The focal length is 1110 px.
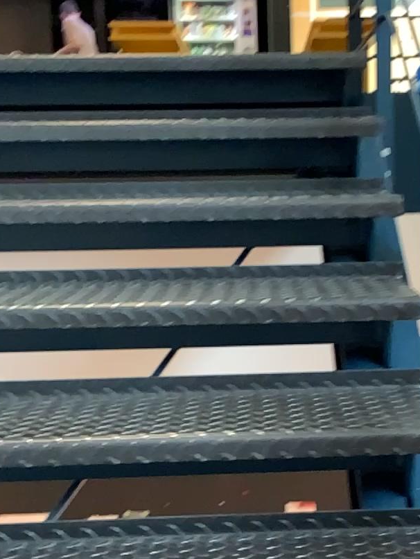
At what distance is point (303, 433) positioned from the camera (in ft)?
5.61

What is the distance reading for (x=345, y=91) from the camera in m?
2.73

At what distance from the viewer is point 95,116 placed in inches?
110

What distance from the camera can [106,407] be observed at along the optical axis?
1784mm

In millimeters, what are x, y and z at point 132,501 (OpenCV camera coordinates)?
(-123, 350, 1749)

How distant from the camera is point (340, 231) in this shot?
7.54ft

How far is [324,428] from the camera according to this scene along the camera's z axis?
171 centimetres

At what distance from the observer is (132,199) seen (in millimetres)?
2317

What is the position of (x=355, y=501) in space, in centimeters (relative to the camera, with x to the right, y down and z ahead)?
(23, 36, 176)

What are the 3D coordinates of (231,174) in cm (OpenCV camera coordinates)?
(5, -24, 253)

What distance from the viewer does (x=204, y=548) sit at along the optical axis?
5.30ft

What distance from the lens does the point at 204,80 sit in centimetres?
282
